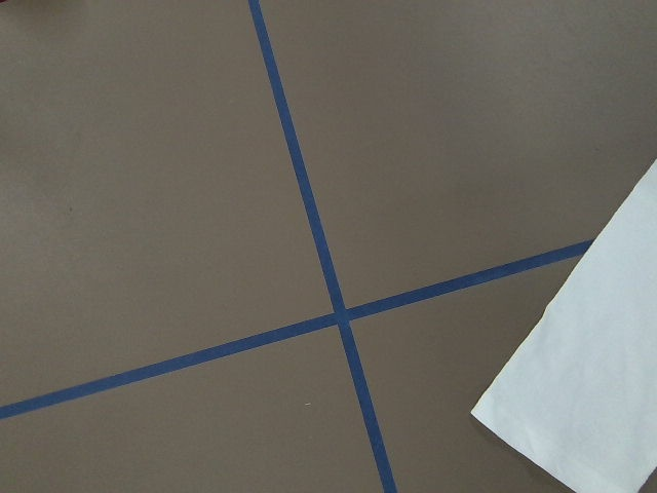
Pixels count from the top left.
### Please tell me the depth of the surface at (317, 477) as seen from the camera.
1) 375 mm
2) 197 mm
1) 375 mm

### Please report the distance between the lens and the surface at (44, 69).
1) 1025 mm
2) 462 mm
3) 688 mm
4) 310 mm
2) 462 mm

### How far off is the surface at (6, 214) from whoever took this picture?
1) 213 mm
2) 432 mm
2) 432 mm

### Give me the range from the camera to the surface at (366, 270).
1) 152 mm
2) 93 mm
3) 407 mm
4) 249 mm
3) 407 mm

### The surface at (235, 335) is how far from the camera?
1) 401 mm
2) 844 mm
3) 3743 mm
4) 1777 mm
1) 401 mm

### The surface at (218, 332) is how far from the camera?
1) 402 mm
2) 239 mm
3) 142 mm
1) 402 mm

